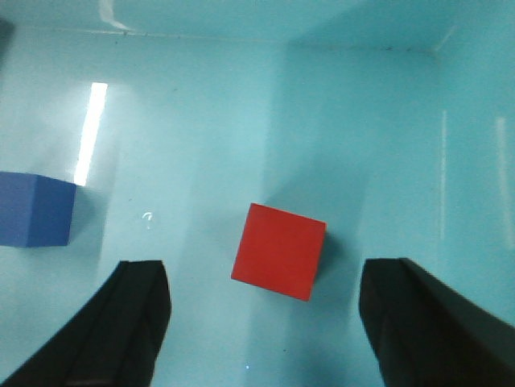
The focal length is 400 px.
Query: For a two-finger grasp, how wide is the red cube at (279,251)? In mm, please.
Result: In reality, the red cube at (279,251) is 35 mm wide.
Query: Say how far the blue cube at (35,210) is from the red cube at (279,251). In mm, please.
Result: Taking depth into account, the blue cube at (35,210) and the red cube at (279,251) are 118 mm apart.
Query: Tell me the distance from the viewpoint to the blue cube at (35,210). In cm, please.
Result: Along the camera's viewing axis, the blue cube at (35,210) is 19.2 cm out.
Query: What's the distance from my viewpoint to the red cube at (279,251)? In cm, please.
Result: From the lens, the red cube at (279,251) is about 17.7 cm away.
